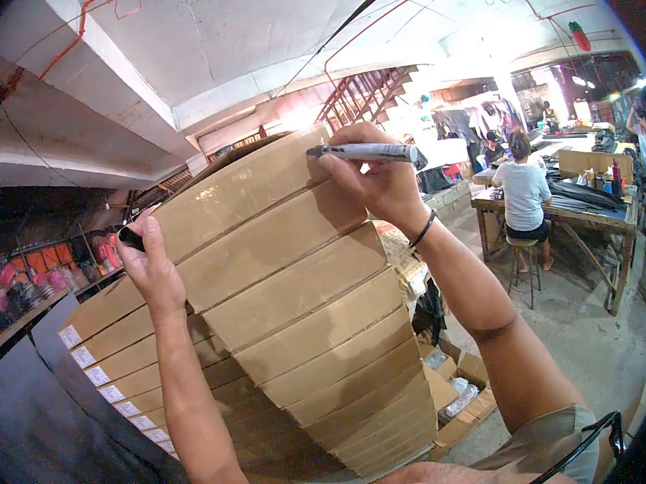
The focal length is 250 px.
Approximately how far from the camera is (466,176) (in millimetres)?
5525

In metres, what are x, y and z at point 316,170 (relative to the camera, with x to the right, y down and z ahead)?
(-0.006, -0.082, 0.273)

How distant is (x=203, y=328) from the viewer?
26.6cm

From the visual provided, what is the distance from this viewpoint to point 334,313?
0.308m

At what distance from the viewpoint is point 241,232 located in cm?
26.4

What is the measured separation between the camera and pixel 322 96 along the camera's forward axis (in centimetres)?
386.9

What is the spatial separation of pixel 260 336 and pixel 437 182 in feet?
16.104

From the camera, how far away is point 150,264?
219 millimetres

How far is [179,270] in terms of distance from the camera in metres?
0.253

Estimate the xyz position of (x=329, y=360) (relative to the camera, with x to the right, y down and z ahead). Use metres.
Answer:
(0.012, 0.165, 0.319)

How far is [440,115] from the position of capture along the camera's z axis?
468.0 cm

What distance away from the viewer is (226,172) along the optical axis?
24.9 cm

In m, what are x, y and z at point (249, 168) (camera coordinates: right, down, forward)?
(-0.079, -0.080, 0.254)
